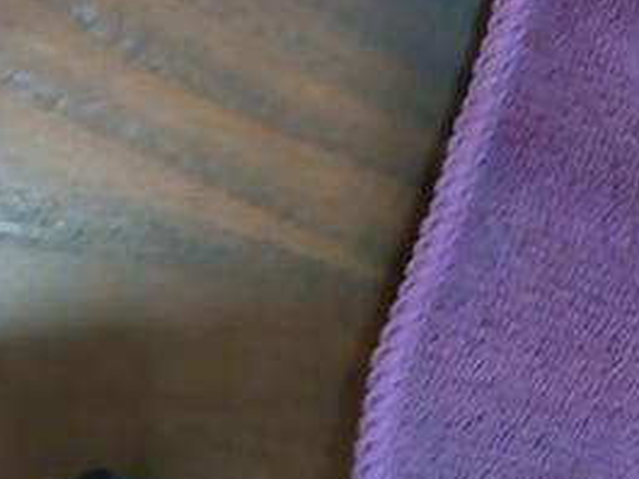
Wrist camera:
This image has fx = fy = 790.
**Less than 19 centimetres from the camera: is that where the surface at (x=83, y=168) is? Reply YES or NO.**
YES

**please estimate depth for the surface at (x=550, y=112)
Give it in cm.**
10.5 centimetres

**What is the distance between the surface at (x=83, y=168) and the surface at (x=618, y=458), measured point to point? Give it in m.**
0.082 metres

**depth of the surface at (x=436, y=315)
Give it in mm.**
102 millimetres

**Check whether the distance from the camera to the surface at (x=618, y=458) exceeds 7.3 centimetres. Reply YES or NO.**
YES

